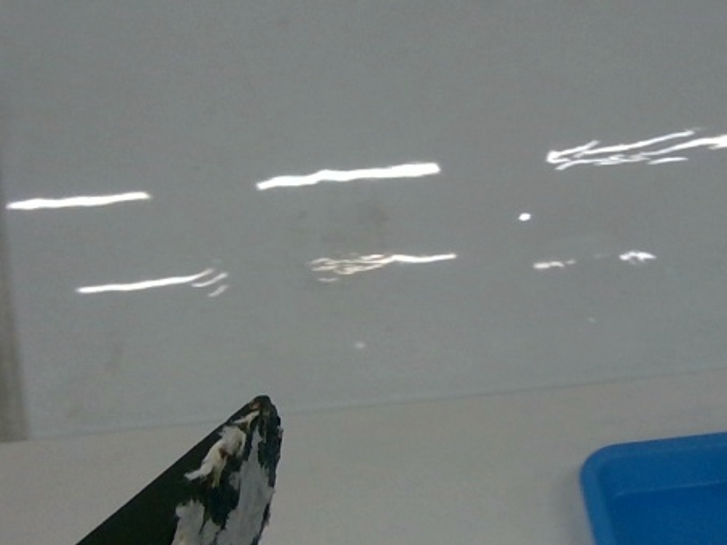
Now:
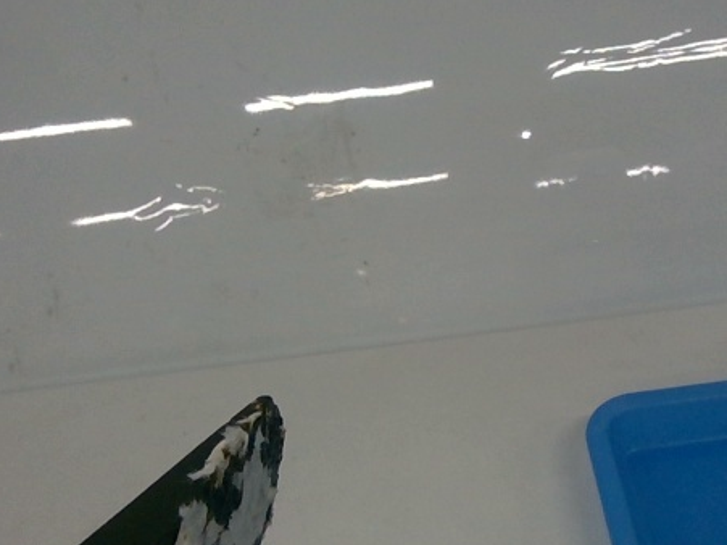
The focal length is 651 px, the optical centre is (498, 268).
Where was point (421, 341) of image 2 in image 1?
[435, 399]
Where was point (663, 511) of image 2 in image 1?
[645, 544]
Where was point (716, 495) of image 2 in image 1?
[691, 531]
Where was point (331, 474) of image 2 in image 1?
[356, 511]
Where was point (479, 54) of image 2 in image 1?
[493, 154]
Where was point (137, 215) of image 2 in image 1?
[194, 281]
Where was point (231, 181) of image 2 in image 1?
[276, 254]
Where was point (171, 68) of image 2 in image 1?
[234, 159]
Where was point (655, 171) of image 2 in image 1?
[646, 257]
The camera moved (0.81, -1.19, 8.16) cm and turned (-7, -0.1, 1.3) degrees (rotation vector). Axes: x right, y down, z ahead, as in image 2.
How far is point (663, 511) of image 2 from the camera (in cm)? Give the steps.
In image 1: (645, 544)
Lens distortion: small
Corrected for the turn = (645, 544) rotated by (7, 0.1, -1.3) degrees = (645, 451)
Disparity in y = 451 - 511 = -60 px
Pixels from centre = 451 - 268 = 183 px
Depth = (focal length · move down - pixels from centre · move ahead) / disparity = (651 · (-1.19) - 183 · 8.16) / (-60) = (-774.69 - 1493.28) / (-60) = -2267.97 / (-60) = 37.8 cm
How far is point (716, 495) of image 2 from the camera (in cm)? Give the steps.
In image 1: (691, 531)
Lens distortion: small
Corrected for the turn = (691, 531) rotated by (7, 0.1, -1.3) degrees = (689, 438)
Disparity in y = 438 - 495 = -57 px
Pixels from centre = 438 - 268 = 170 px
Depth = (focal length · move down - pixels from centre · move ahead) / disparity = (651 · (-1.19) - 170 · 8.16) / (-57) = (-774.69 - 1387.2) / (-57) = -2161.89 / (-57) = 37.9 cm
